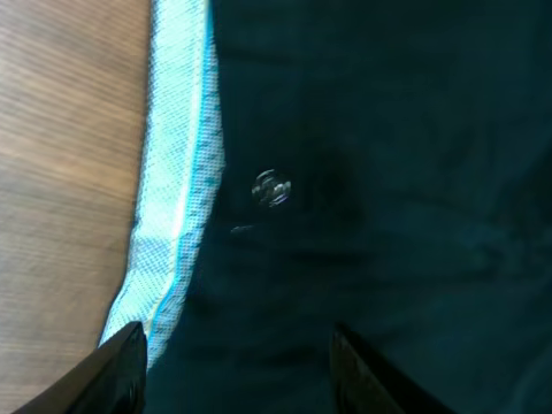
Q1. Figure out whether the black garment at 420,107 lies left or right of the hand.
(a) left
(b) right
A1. b

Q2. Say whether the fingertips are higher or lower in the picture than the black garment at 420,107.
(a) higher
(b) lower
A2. b

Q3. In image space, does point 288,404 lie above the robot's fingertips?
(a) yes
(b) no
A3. b

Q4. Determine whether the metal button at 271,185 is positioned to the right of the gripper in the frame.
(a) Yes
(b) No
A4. a

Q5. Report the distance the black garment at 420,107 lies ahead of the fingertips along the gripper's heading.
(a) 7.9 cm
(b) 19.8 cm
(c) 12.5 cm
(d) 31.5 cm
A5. c

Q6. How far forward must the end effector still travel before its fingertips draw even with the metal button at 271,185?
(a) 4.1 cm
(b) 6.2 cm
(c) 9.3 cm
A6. c

